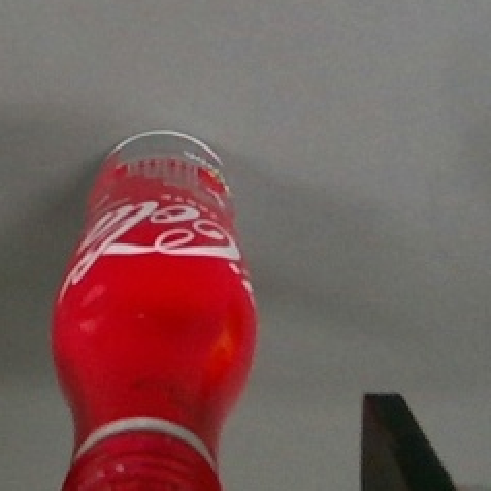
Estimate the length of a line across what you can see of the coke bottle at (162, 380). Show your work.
Real size ≈ 4.1 cm
Opposite edges: (58, 380), (246, 380)
Size in pixels = 246 - 58 = 188 px
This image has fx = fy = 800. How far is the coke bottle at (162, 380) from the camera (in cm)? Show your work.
Distance from the camera = focal length · real size / size in pixels = 800 · 4.1 / 188 = 17.4 cm
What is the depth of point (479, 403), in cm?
33.0
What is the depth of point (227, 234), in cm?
20.9
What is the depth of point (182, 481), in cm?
12.5
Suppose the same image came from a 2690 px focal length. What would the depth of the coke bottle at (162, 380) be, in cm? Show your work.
Distance from the camera = focal length · real size / size in pixels = 2690 · 4.1 / 188 = 58.7 cm
